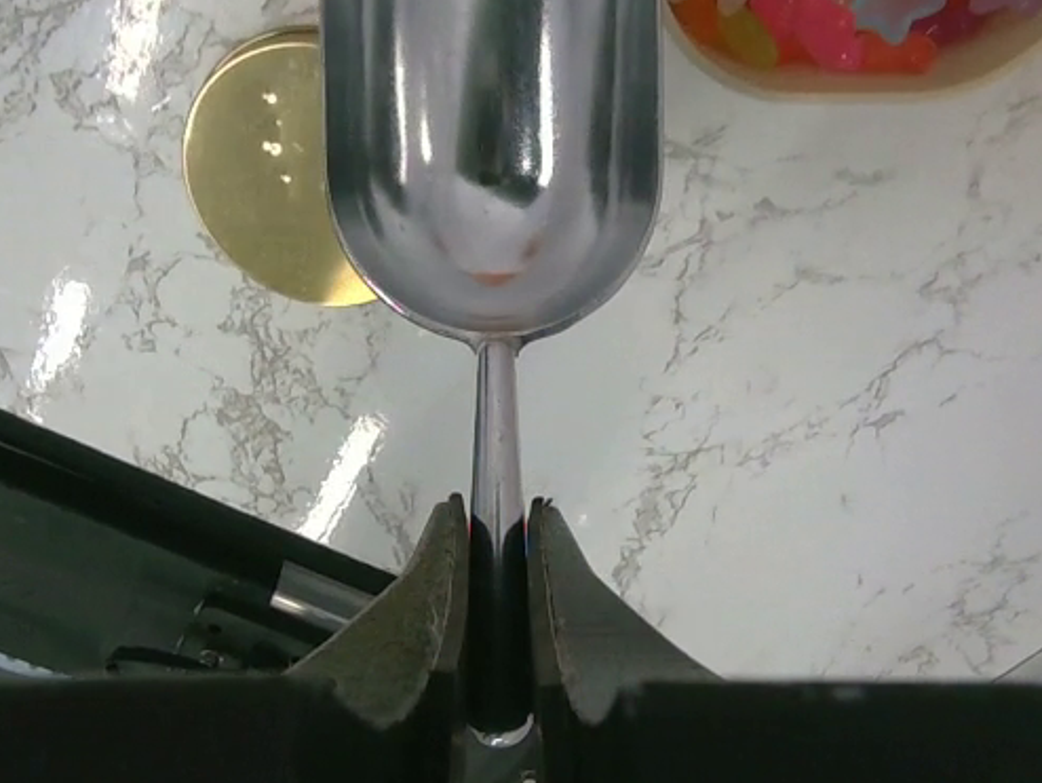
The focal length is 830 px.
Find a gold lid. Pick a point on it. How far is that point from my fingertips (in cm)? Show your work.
Where the fingertips would meet: pixel (504, 523), depth ≈ 14.9 cm
Gold lid: pixel (254, 161), depth ≈ 24.4 cm
Forward = object depth − fingertip depth = 24.4 − 14.9 = 9.5 cm
Right of the fingertips ≈ -7.6 cm
Down from the fingertips ≈ -9.4 cm
Total distance = √(forward² + right² + down²) = √(9.5² + (-7.6)² + (-9.4)²) = 15.4 cm
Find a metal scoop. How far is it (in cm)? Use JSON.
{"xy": [492, 24], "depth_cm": 12.1}
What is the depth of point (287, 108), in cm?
23.5
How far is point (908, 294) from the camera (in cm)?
26.8
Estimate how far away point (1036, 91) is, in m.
0.23
